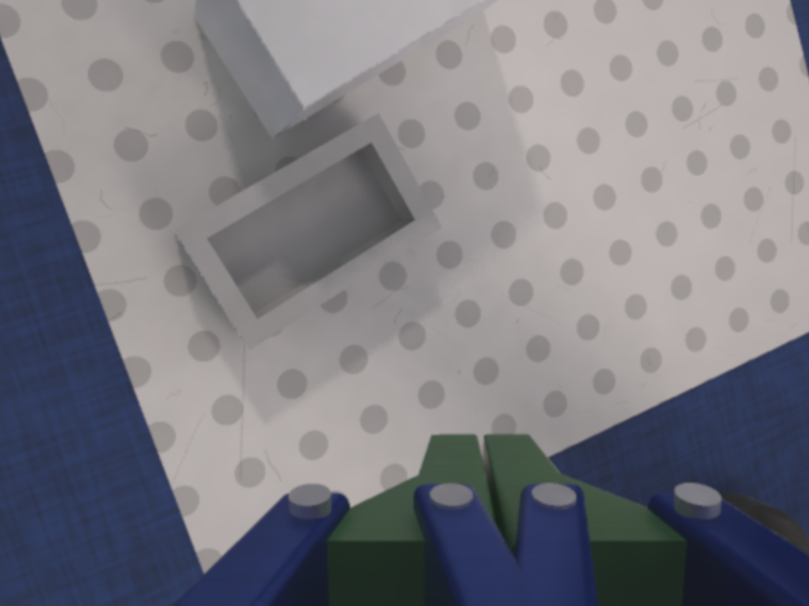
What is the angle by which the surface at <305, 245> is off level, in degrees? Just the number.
0
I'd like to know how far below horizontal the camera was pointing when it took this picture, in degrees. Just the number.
71
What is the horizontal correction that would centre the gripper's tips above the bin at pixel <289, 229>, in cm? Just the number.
4.3
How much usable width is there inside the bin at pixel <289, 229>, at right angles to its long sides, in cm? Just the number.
3.4
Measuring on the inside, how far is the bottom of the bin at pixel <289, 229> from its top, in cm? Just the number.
1.7
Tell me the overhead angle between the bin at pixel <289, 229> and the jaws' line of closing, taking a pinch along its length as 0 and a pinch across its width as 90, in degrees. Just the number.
30
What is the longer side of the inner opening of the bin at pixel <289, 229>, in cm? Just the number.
7.1
